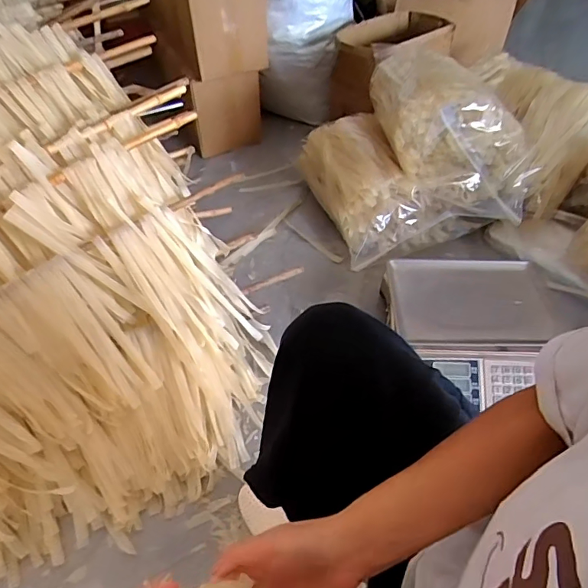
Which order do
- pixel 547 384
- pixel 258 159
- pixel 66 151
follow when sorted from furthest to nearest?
pixel 258 159 > pixel 66 151 > pixel 547 384

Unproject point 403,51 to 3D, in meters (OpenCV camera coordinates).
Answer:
(0.263, -0.584, 1.132)

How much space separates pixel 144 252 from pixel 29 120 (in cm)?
36.1

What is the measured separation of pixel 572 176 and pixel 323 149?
606 mm

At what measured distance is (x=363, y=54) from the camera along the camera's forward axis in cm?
123.3

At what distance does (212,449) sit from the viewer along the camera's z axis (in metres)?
0.818

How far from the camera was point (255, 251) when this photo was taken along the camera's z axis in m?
1.173

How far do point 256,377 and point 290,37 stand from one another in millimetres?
1056

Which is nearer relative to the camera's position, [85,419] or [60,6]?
[85,419]

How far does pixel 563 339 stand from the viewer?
39.2cm

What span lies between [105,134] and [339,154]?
0.568 m

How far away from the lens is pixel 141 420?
2.697ft

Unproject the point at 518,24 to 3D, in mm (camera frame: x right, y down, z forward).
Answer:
(788, -950, 1658)

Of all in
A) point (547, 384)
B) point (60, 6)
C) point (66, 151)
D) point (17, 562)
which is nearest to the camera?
point (547, 384)

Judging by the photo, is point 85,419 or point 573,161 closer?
point 85,419

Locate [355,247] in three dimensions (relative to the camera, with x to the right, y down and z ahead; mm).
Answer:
(150, -115, 1147)

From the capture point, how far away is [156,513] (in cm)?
77.9

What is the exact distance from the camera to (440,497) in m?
0.372

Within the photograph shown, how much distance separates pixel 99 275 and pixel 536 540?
80.0 cm

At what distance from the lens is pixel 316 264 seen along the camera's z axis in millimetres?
1157

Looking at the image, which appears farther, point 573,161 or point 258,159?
point 258,159

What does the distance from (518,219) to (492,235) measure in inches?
3.46

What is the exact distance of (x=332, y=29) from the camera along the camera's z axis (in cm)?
143.5
